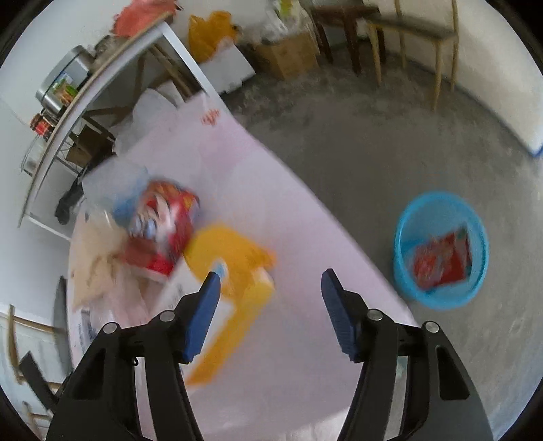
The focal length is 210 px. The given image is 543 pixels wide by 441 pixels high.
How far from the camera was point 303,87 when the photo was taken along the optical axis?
1010mm

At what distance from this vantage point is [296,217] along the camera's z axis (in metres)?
0.156

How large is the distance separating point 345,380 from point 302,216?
4.64 inches

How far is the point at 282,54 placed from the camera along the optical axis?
3.037ft

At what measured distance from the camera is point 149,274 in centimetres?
15.1

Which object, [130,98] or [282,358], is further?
[130,98]

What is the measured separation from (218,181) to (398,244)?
13.57 inches

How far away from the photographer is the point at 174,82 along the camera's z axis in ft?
3.158

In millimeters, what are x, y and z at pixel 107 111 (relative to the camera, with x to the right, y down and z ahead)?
(-1230, -859, 1046)

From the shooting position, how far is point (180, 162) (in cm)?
25.8

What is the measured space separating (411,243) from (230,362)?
1.818ft

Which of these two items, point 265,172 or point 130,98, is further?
point 130,98

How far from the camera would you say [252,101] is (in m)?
1.129

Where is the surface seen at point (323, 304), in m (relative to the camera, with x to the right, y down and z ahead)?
(0.034, 0.050, 0.120)

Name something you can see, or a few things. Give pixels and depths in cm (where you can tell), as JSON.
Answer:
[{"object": "red wrapper", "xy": [441, 261], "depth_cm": 38.9}, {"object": "blue basin", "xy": [403, 251]}, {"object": "red snack bag", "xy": [163, 223], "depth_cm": 16.1}, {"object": "yellow box", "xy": [231, 271], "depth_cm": 14.4}]

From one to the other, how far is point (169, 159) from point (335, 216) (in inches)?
20.44

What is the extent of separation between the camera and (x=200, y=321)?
3.05 inches
